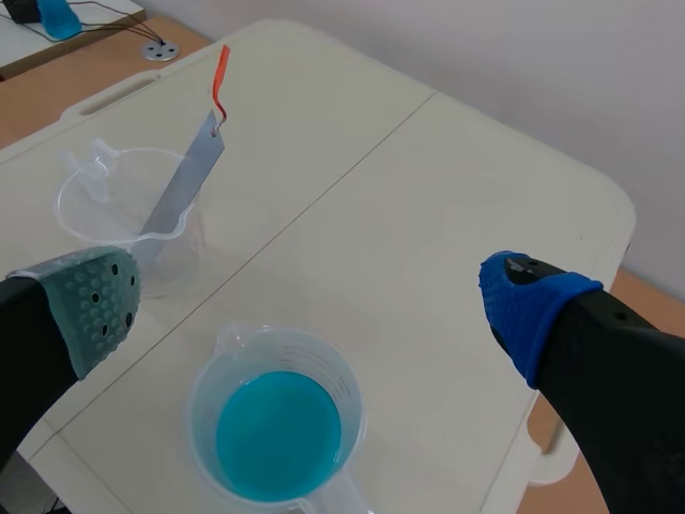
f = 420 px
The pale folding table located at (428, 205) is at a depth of 16.9 in.
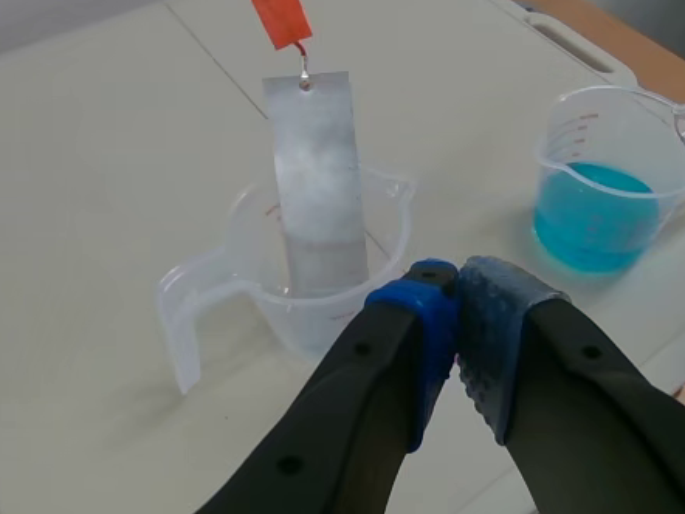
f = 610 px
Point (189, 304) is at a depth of 12.0 in.
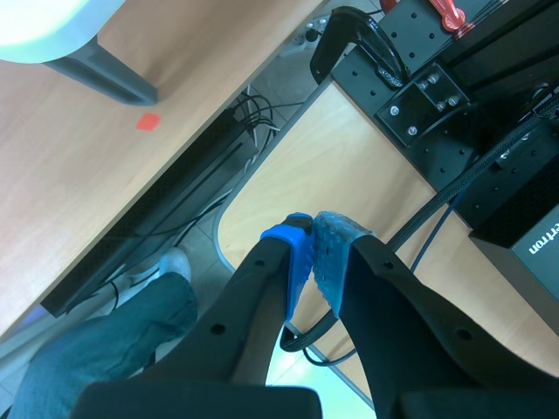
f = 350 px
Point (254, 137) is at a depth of 39.5 in.
